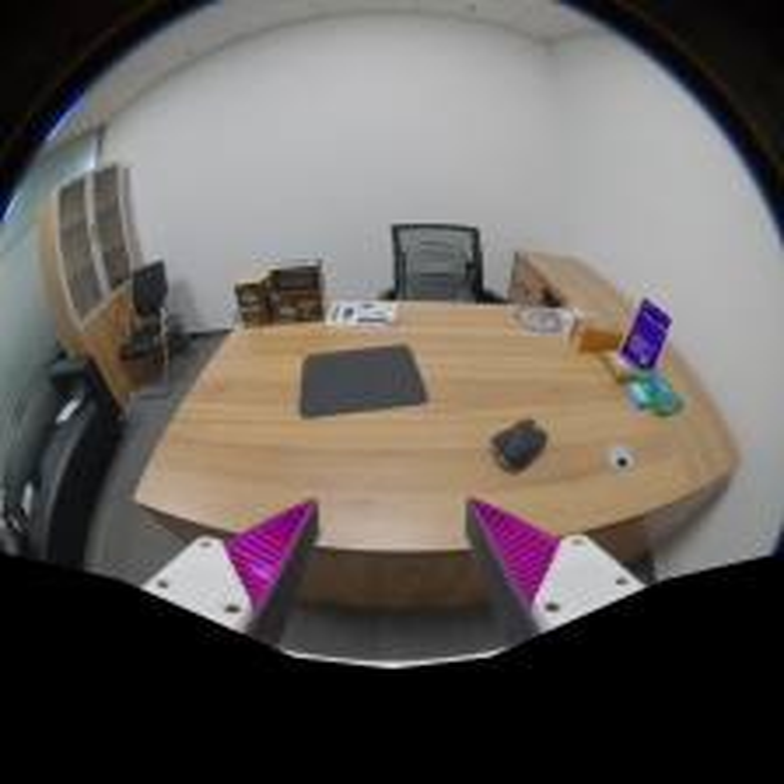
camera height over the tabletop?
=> 42.2 cm
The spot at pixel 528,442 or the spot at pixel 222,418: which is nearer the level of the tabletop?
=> The spot at pixel 222,418
